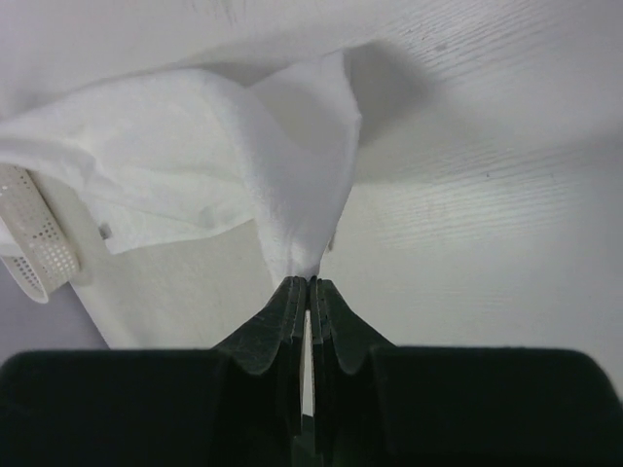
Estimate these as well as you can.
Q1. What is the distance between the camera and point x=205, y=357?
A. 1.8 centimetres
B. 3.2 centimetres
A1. B.

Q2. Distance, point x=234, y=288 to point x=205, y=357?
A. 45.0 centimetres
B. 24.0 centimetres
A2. A.

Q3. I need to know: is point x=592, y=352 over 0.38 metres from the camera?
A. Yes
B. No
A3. B.

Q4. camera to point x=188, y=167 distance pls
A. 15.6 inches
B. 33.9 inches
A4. A.

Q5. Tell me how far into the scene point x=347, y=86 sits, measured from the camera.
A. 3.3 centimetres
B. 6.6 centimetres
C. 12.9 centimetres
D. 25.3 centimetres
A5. D.

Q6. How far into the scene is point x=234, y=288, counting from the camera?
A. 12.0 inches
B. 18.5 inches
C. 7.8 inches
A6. B.

